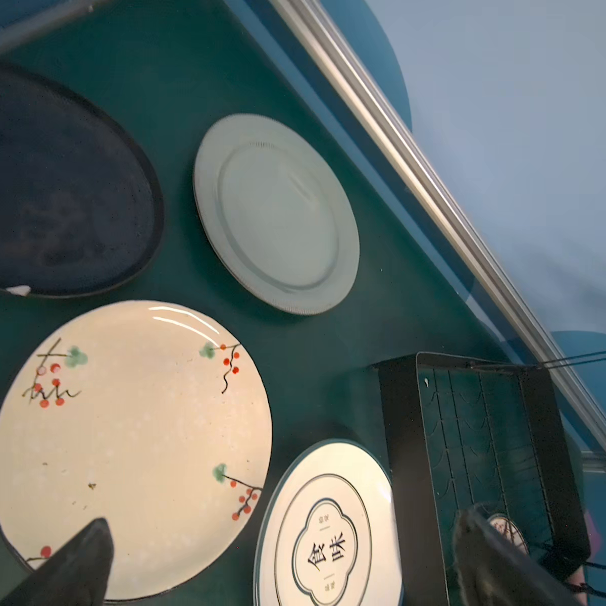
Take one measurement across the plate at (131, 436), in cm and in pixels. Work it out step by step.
True span ≈ 19.2 cm
Edges: (8, 392), (256, 501)
Span in pixels = √((256 − 8)² + (501 − 392)²) = 271 px
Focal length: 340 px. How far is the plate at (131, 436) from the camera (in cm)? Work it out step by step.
Depth = focal length × true span ÷ span in pixels = 340 × 19.2 ÷ 271 = 24.1 cm
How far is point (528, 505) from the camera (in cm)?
58.1
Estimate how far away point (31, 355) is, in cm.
23.0
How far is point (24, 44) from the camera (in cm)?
27.4
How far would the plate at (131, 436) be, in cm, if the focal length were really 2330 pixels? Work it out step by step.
Depth = focal length × true span ÷ span in pixels = 2330 × 19.2 ÷ 271 = 165.1 cm
